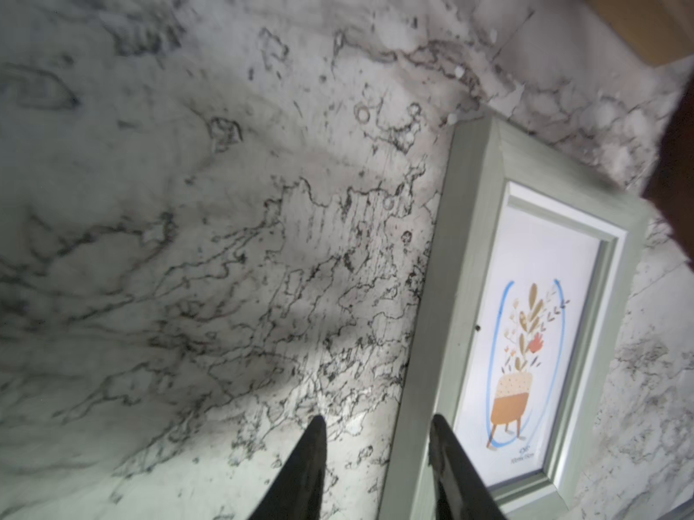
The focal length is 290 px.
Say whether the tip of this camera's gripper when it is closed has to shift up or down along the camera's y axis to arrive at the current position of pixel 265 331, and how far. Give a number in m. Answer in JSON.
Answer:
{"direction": "up", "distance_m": 0.028}

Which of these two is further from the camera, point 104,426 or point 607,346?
point 607,346

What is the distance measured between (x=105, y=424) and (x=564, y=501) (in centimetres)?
25.5

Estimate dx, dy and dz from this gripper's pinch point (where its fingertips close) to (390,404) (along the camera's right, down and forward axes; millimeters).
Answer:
(13, 11, 38)

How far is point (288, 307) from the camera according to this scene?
10.6 centimetres

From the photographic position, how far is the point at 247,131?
9.1 cm

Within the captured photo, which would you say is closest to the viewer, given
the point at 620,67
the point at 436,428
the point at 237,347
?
the point at 436,428

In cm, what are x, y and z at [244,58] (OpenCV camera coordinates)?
(-2.9, -5.5, 8.8)

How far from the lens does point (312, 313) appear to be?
11.0 cm

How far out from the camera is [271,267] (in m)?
0.102

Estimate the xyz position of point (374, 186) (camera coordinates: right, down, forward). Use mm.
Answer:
(11, -26, 110)

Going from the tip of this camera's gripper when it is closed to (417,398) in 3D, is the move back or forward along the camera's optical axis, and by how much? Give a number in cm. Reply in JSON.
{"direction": "forward", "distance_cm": 3.1}

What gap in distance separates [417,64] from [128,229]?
0.107 metres

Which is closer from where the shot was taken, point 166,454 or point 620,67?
point 166,454

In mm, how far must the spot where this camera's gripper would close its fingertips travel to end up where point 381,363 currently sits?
34

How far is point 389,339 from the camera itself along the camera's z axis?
0.126m

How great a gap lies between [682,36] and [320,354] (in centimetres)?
23.3

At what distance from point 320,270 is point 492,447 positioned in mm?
140

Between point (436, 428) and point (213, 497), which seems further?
point (213, 497)

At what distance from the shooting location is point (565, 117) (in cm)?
14.2

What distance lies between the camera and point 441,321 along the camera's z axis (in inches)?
4.60

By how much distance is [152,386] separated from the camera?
3.73 inches

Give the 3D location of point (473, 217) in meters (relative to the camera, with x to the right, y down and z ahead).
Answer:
(0.048, -0.015, 0.108)

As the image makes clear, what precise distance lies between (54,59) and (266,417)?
112 millimetres

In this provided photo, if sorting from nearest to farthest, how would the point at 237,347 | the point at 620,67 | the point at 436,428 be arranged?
1. the point at 436,428
2. the point at 237,347
3. the point at 620,67

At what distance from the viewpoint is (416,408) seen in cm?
12.4

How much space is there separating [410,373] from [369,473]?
5.0 cm
